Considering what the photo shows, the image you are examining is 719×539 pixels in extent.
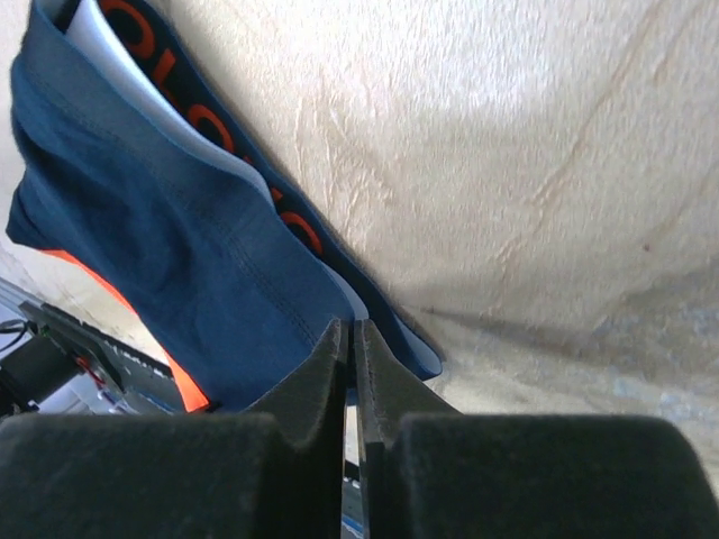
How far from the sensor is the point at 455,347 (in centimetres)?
15.4

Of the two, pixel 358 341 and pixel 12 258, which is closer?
pixel 358 341

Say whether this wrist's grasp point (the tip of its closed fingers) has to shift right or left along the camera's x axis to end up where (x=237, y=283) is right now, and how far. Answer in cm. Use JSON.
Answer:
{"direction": "left", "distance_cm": 4.2}

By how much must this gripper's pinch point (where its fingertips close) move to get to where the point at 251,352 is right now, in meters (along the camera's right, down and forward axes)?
(-0.043, 0.017, 0.055)

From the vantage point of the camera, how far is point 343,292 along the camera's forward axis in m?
0.15

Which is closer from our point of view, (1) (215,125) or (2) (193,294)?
(1) (215,125)

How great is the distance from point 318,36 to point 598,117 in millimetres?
65

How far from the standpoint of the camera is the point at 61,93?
0.15 m

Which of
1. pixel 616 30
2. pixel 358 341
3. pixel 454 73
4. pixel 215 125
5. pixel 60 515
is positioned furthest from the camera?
pixel 215 125

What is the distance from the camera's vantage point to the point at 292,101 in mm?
132

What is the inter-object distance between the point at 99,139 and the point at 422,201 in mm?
113

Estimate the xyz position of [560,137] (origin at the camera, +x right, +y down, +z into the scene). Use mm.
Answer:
(39, -26, 95)

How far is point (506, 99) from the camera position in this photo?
9.7 centimetres

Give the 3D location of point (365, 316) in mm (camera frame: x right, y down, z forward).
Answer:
(2, 15, 158)

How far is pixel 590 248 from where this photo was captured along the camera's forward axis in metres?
0.11

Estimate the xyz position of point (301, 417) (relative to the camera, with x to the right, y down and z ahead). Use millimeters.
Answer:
(-9, 23, 76)

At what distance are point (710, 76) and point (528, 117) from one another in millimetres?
30

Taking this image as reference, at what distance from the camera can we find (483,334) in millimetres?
143

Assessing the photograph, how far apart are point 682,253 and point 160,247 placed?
0.17m

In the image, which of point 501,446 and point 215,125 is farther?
point 215,125

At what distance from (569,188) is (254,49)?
0.284 ft

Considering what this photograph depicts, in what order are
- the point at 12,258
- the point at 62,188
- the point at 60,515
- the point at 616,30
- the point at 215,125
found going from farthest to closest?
the point at 12,258, the point at 62,188, the point at 215,125, the point at 616,30, the point at 60,515

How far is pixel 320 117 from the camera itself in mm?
129

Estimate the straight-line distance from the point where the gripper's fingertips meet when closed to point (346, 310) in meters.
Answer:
0.009

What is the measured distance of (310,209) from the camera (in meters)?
0.15

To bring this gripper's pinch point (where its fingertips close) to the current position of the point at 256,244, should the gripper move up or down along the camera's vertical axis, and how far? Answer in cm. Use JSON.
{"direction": "up", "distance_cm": 2.6}
